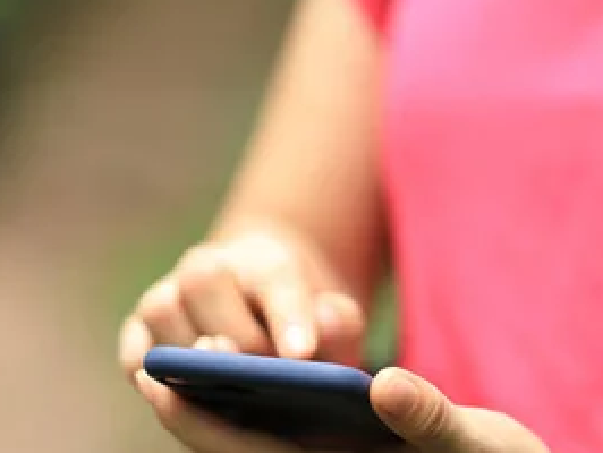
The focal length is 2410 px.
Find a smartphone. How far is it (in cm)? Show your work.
Location: (277, 397)
Edges: (143, 363), (397, 438)
Apparent span = sqrt((397 - 143)**2 + (438 - 363)**2) = 265 px
Actual span ~ 9.0 cm
Distance from the camera = focal length * actual span / apparent span = 2410 * 9.0 / 265 = 81.8 cm
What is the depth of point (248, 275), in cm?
94.5
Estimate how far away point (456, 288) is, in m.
0.984
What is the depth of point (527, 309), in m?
0.959
